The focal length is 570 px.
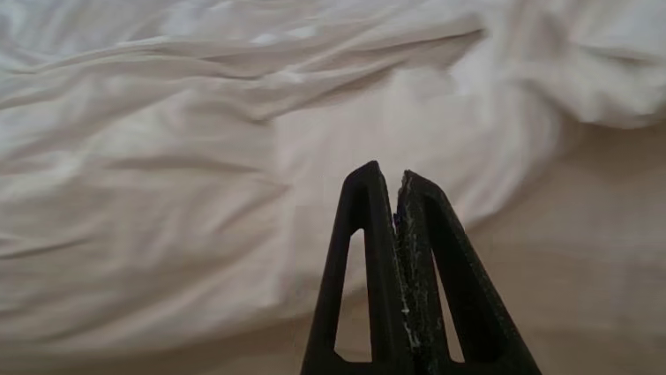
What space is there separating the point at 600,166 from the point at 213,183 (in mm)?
262

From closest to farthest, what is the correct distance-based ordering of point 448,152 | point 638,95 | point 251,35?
point 638,95 < point 448,152 < point 251,35

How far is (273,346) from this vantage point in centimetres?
42.4

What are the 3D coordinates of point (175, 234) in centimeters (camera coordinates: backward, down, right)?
(-37.2, 3.1, -10.1)

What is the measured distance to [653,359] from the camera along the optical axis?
1.266 feet

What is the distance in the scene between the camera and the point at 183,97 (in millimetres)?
417

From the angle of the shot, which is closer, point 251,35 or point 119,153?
point 119,153

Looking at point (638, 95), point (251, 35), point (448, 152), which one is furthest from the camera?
point (251, 35)

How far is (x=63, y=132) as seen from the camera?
40.2 centimetres

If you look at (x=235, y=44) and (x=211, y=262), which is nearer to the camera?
(x=211, y=262)

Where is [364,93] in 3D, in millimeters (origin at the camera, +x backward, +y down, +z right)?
(-438, -69, 24)

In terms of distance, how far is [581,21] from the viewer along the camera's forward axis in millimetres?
343

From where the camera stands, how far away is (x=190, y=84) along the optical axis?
0.435 meters

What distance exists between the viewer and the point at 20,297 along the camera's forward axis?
36.9 centimetres

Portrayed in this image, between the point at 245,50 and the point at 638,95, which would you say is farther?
the point at 245,50

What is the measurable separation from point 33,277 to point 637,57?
0.381 metres

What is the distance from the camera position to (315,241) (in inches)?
14.60

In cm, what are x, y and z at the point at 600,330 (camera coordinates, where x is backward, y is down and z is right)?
(-38.4, 9.8, 18.3)

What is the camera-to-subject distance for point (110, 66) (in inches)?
17.51

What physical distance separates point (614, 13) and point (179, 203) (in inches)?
11.40

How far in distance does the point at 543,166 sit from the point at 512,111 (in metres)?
0.041

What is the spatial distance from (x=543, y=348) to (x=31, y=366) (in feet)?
1.159

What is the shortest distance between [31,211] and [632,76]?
0.365 m
